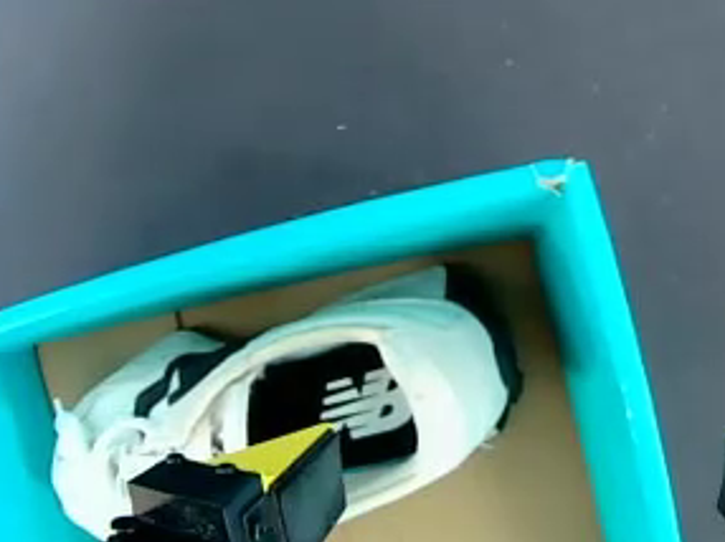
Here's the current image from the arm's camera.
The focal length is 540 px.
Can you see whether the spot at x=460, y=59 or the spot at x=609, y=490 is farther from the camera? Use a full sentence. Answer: Between the spot at x=460, y=59 and the spot at x=609, y=490, the object deeper in the scene is the spot at x=460, y=59.
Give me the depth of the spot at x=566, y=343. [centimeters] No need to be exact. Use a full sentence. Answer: Seen from the camera, the spot at x=566, y=343 lies at a depth of 23 cm.
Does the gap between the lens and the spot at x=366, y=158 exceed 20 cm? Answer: yep
